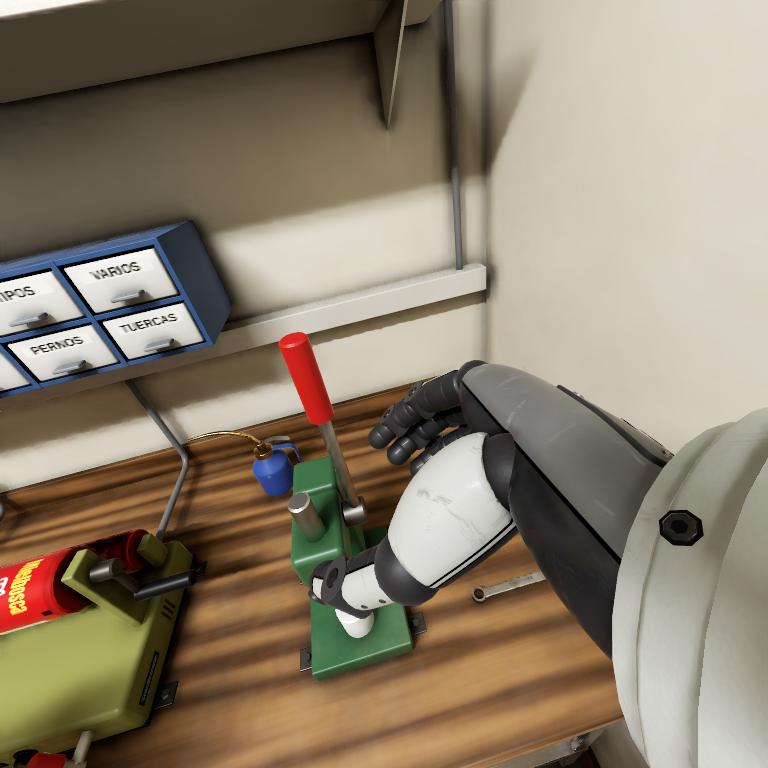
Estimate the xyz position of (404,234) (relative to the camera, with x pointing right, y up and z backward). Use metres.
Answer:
(0.041, 0.301, -0.672)

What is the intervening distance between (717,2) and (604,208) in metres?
0.167

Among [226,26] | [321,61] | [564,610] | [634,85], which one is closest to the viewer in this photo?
[634,85]

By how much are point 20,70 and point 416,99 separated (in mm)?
517

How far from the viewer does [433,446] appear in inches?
6.77

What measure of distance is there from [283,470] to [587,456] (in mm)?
721

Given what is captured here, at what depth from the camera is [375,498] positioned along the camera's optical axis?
686mm

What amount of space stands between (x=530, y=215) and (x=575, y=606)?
0.615 metres

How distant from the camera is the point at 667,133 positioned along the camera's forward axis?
31.2 cm

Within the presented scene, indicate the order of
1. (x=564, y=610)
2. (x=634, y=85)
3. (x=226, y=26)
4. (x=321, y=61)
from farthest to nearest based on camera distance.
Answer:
(x=321, y=61) > (x=564, y=610) > (x=226, y=26) > (x=634, y=85)

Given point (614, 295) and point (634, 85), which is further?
point (614, 295)

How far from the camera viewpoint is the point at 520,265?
609mm

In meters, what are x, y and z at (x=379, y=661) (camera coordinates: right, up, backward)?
(-0.006, -0.388, -0.466)

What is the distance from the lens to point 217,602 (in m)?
0.571

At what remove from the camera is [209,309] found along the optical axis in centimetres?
55.2

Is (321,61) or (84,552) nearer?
(84,552)

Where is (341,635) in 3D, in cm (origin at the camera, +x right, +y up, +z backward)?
(-6.0, -35.8, -47.4)

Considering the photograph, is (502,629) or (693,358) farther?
(502,629)

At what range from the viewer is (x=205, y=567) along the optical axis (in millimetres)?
625

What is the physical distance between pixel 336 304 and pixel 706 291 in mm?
544

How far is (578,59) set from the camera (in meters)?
0.383

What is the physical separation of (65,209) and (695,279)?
0.871 meters

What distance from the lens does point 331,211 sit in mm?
623
